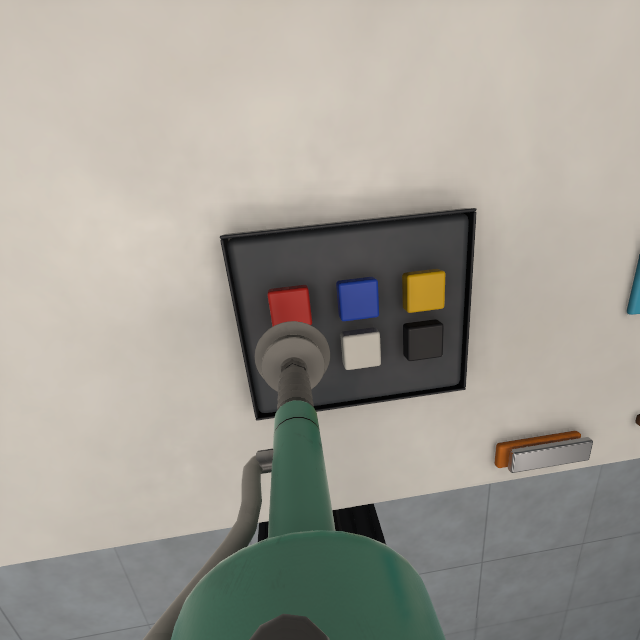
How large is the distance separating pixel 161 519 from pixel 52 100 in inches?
17.08

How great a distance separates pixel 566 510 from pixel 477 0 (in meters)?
2.258

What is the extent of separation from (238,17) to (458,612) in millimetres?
2704

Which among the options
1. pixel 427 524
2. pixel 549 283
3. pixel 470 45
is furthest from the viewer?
pixel 427 524

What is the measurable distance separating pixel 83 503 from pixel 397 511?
1.548 m

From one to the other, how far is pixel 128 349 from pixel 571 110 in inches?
18.48

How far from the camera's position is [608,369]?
381 millimetres

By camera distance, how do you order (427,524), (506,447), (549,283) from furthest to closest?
(427,524) → (506,447) → (549,283)

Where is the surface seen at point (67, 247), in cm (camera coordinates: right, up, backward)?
(-22.1, 6.3, -27.7)

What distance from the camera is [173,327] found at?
0.309 m

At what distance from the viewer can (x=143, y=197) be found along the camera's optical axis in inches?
10.64

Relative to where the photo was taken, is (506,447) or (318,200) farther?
(506,447)

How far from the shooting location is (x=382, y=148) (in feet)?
0.911

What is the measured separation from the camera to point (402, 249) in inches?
11.26

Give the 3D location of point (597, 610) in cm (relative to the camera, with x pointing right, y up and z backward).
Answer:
(177.6, -186.0, -202.2)

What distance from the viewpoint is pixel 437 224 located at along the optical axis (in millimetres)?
282

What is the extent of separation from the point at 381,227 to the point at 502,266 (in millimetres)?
144

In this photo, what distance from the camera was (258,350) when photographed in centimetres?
18.3

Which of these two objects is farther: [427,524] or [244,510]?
[427,524]

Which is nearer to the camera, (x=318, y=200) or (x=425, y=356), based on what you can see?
(x=318, y=200)

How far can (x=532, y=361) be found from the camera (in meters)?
0.366

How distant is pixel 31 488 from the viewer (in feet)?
1.148

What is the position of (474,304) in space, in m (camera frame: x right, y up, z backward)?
(0.164, 0.016, -0.335)
